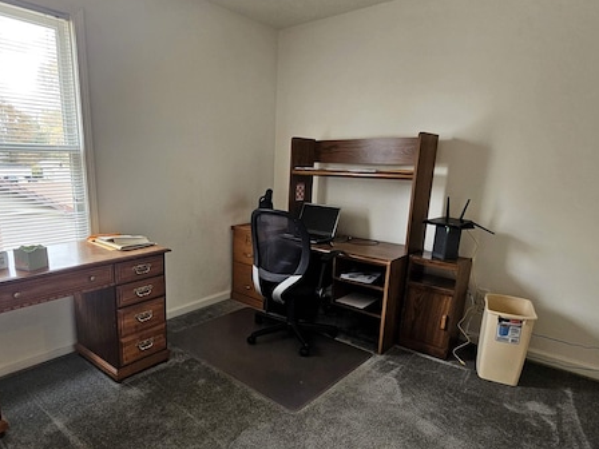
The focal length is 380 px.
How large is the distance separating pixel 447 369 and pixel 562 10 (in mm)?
2334

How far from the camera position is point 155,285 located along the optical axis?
7.52ft

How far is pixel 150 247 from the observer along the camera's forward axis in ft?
7.58

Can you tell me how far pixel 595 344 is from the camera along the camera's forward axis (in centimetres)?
266

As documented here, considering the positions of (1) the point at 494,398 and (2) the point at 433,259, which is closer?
(1) the point at 494,398

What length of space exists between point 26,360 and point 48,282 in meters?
0.89

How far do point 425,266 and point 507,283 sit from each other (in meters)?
0.55

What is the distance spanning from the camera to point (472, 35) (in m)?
2.90

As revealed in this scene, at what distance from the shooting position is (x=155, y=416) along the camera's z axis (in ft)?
6.17

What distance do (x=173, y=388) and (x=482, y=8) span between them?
320 centimetres

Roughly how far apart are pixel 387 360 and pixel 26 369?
2.42 metres

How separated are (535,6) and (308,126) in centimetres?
179

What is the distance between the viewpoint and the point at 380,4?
323cm

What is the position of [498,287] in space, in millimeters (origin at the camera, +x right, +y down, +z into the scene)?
(1414, 475, 2937)

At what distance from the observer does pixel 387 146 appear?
3.12 meters

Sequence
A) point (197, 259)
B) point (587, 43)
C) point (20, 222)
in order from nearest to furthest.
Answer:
point (20, 222) → point (587, 43) → point (197, 259)

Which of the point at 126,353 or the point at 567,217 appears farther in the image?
the point at 567,217

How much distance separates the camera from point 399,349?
9.41ft

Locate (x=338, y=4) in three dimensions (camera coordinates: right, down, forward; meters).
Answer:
(0.28, -1.74, 3.22)

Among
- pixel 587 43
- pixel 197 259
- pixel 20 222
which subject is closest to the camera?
pixel 20 222

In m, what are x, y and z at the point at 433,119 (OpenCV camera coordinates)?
(0.98, -0.78, 3.09)

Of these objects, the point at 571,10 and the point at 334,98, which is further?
the point at 334,98

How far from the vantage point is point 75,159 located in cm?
238
